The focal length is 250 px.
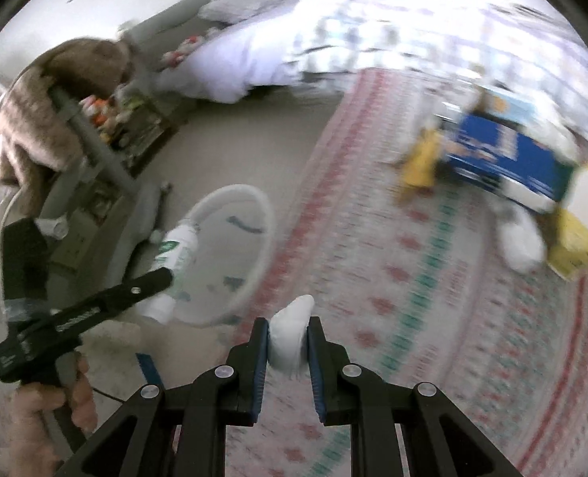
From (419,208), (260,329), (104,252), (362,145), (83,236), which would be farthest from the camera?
(83,236)

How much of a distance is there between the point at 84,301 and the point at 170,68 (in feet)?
4.459

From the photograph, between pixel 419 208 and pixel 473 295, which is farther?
pixel 419 208

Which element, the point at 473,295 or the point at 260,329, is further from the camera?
the point at 473,295

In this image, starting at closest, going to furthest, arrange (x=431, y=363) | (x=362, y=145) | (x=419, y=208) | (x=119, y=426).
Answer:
(x=119, y=426) < (x=431, y=363) < (x=419, y=208) < (x=362, y=145)

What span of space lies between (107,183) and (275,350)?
5.373ft

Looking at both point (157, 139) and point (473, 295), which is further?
point (157, 139)

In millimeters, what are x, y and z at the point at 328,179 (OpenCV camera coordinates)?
(37, -63, 258)

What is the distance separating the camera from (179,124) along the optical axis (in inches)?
55.97

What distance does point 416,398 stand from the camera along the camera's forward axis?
0.190 ft

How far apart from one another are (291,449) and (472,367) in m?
0.158

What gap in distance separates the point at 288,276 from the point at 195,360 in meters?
0.526

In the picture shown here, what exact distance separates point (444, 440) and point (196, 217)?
0.382 m

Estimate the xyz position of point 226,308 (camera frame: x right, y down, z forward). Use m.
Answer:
(-0.069, 0.071, 0.238)

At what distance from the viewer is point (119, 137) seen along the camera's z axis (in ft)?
4.039

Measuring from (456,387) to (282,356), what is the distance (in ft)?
0.453

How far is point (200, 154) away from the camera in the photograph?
106.0 centimetres

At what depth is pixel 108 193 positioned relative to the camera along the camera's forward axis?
1.229 metres

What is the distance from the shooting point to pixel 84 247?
1.162 metres

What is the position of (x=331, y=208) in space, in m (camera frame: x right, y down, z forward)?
(0.037, -0.029, 0.240)

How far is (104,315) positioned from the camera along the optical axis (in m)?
0.126

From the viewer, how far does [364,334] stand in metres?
0.175

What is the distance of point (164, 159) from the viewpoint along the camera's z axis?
124.6 cm
